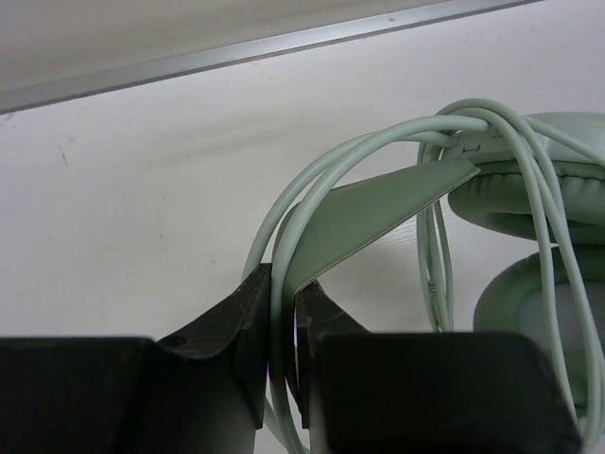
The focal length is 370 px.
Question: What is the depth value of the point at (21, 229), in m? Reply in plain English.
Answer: Roughly 0.367 m from the viewpoint.

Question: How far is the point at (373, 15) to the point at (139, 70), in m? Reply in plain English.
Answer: That's roughly 0.282 m.

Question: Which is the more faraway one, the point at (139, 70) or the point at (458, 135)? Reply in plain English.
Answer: The point at (139, 70).

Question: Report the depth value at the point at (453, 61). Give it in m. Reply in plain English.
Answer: Looks like 0.426 m.

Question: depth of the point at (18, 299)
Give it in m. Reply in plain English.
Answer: It's 0.355 m away.

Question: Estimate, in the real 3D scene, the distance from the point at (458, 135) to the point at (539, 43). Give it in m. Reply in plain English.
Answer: Around 0.402 m, point to point.

